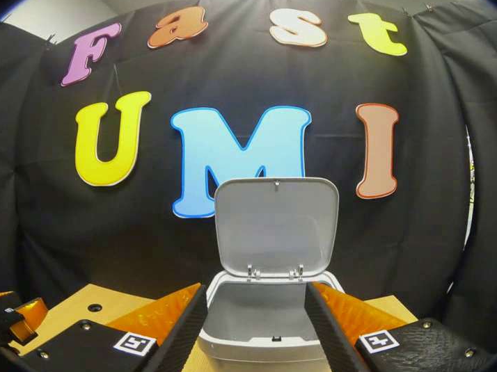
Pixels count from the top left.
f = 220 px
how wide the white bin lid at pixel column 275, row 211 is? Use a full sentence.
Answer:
The width of the white bin lid at pixel column 275, row 211 is 185 mm.
